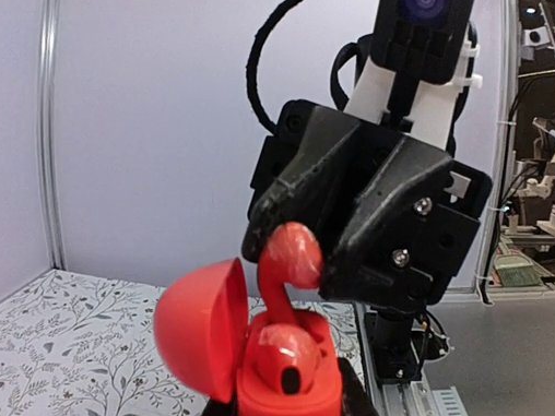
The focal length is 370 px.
sensor-to-pixel x=467, y=287 distance - 75.6 cm.
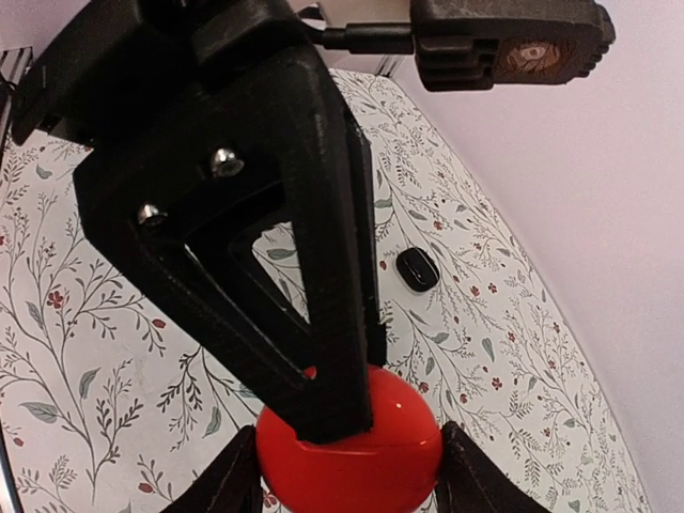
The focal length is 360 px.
sensor-to-pixel x=481, y=314 distance - 43.7 cm.
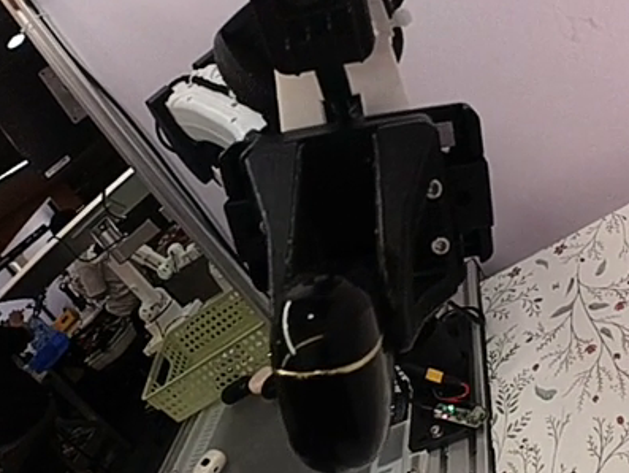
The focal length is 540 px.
sensor-to-pixel x=57, y=240 distance - 85.2 cm.
